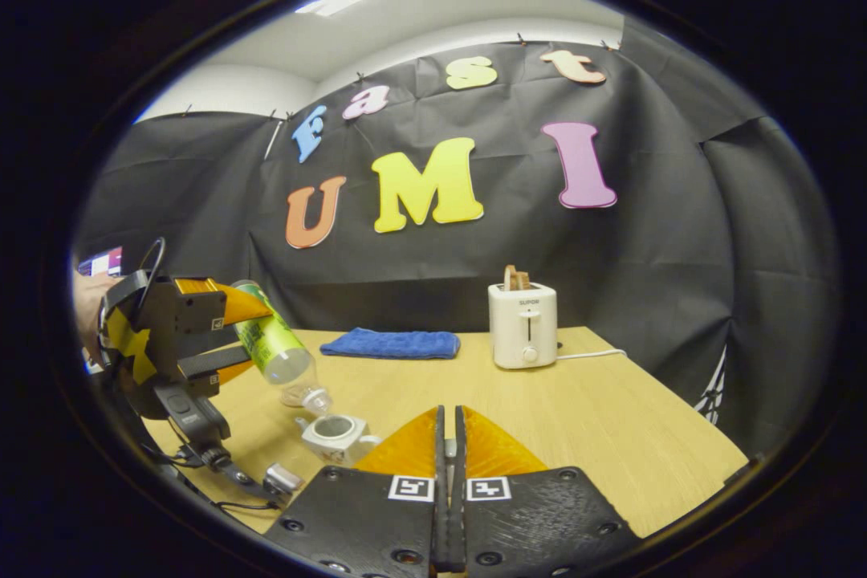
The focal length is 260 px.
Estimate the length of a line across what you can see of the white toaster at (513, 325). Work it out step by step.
Actual size ≈ 12.4 cm
Edge pixels: (490, 327), (557, 324)
Size in the image = √((557 − 490)² + (327 − 324)²) = 67 px
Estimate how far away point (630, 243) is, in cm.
53.6
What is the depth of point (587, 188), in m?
0.529
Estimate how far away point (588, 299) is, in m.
0.617
